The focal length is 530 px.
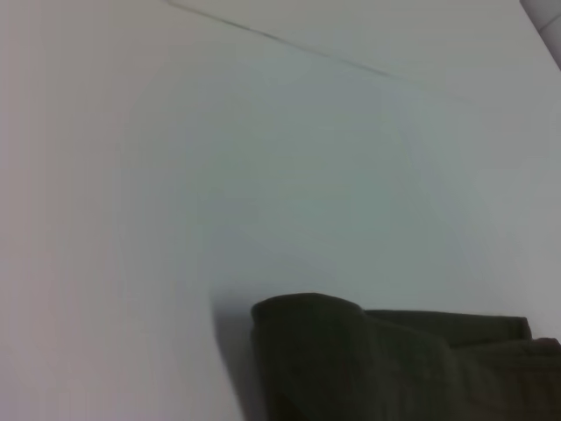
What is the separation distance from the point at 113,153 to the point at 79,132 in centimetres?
1.5

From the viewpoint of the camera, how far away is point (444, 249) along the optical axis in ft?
1.101

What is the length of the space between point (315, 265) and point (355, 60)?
192 millimetres

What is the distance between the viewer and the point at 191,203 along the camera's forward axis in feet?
0.764

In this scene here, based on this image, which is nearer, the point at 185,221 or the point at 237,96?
the point at 185,221

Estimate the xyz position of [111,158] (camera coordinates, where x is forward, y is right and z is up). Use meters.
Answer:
(0.220, -0.067, 0.023)

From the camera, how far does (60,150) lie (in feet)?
0.682

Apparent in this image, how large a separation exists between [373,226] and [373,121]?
0.093 meters

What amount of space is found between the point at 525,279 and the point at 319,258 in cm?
19.4

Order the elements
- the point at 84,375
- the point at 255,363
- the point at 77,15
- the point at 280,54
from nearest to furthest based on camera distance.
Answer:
the point at 84,375
the point at 255,363
the point at 77,15
the point at 280,54

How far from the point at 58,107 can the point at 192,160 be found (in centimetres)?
6.0

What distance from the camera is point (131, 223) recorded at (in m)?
0.210

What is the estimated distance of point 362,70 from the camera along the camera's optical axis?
389mm

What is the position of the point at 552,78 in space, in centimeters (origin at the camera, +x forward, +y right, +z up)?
(68.5, 35.3, 17.2)

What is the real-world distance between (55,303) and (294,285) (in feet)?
0.344

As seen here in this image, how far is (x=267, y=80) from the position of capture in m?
0.314

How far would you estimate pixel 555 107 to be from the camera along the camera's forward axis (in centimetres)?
63.1

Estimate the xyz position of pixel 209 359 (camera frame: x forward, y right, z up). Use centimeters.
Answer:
(20.0, -2.4, -5.4)

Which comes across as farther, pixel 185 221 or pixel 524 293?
pixel 524 293

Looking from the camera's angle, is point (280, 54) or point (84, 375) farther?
point (280, 54)

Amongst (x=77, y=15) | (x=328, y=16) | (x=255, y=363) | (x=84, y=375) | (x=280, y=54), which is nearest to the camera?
(x=84, y=375)

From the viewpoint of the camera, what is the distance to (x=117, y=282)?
194 millimetres

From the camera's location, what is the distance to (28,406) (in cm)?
15.8
